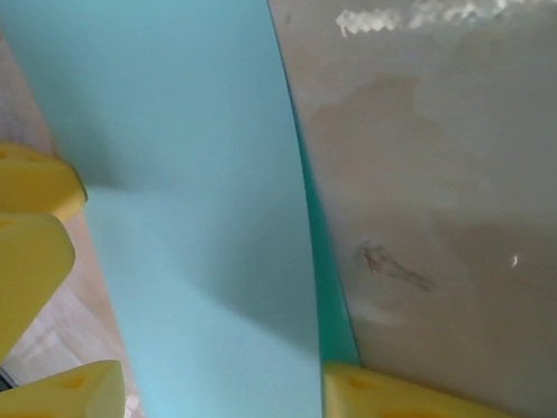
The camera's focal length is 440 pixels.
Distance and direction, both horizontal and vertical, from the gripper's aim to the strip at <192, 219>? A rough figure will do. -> 6mm to the left, 25mm up
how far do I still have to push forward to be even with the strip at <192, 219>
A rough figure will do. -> 27mm
